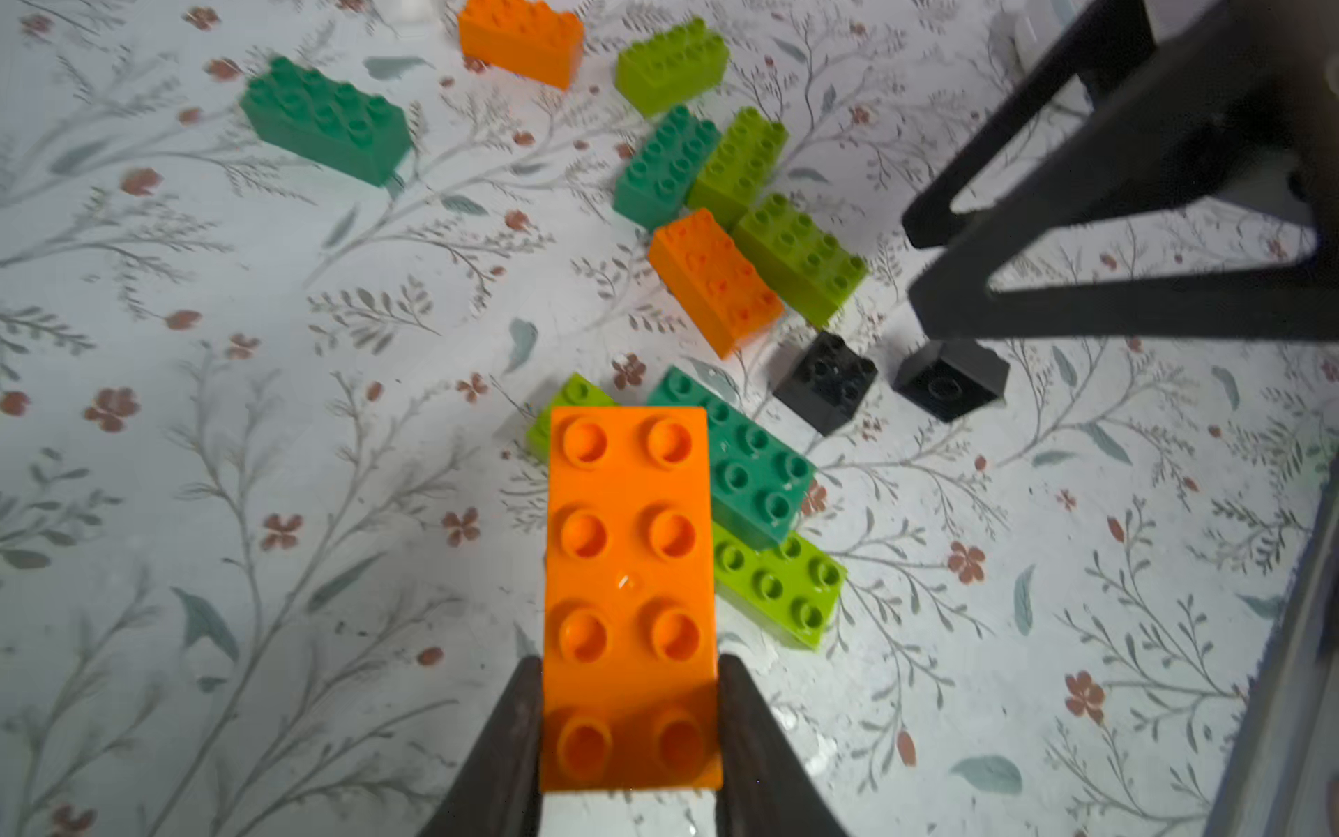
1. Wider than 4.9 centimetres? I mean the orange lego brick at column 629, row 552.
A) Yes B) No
B)
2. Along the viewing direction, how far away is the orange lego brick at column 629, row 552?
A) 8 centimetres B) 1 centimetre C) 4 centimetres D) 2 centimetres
A)
